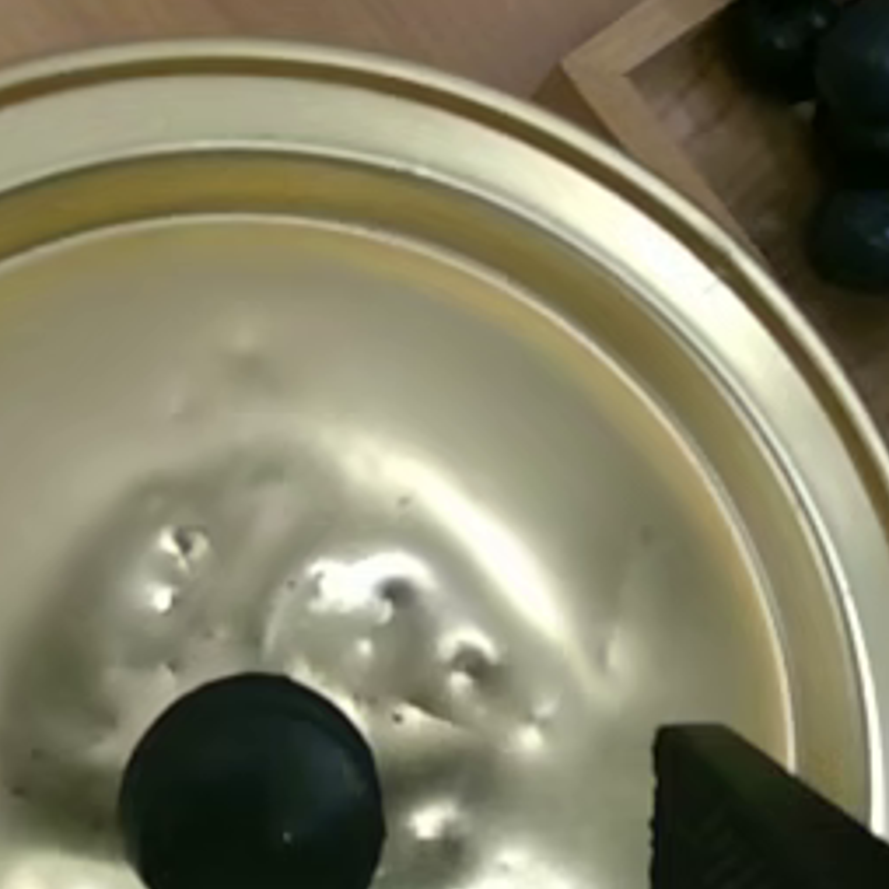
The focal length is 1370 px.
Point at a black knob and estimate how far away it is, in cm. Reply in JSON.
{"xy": [250, 817], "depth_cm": 13.6}
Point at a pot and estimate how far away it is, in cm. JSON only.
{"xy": [120, 379], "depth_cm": 15.6}
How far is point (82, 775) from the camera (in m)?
0.147
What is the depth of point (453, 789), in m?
0.152
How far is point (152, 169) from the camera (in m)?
0.156
